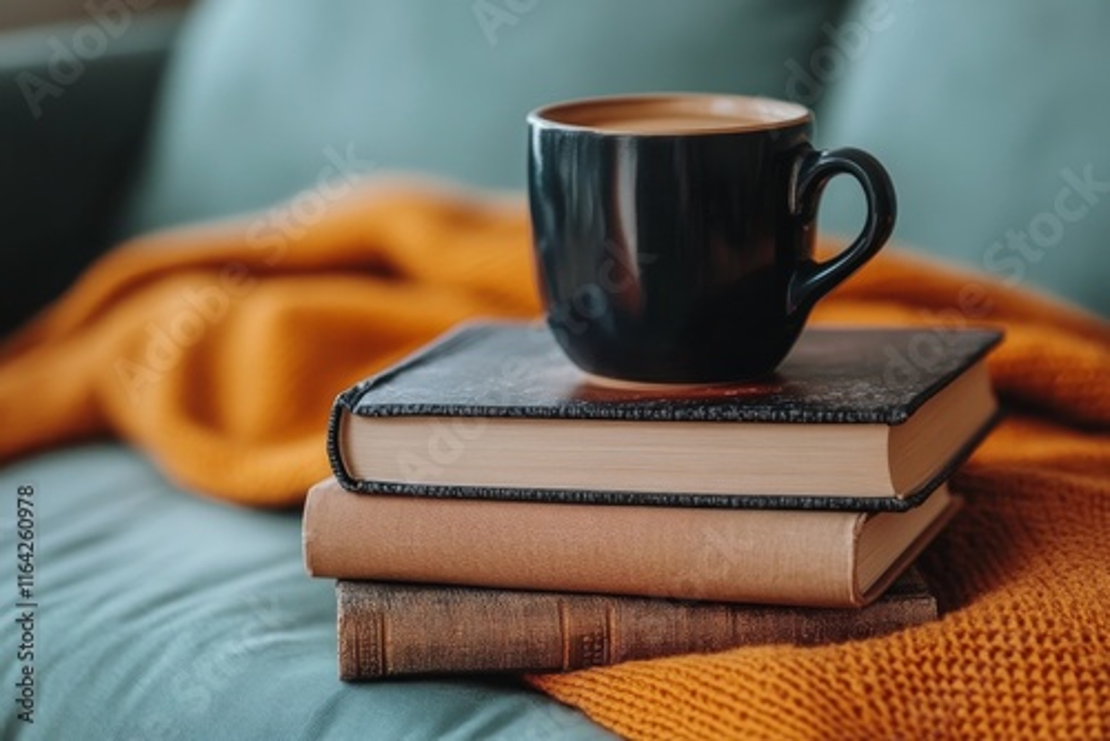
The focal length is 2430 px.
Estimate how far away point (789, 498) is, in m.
0.726
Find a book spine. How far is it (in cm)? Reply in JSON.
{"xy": [573, 626], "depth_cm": 75.3}
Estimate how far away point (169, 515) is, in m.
0.950
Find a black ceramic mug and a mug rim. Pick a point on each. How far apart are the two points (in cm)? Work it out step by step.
Black ceramic mug: at (684, 231), depth ≈ 75.2 cm
Mug rim: at (678, 100), depth ≈ 82.0 cm
Difference in the image plane ≈ 4.8 cm
Depth difference = 82.0 - 75.2 = 6.8 cm
Total distance = sqrt(difference in the image plane^2 + depth difference^2) = sqrt(4.8^2 + 6.8^2) = 8.3 cm
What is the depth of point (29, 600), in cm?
86.9
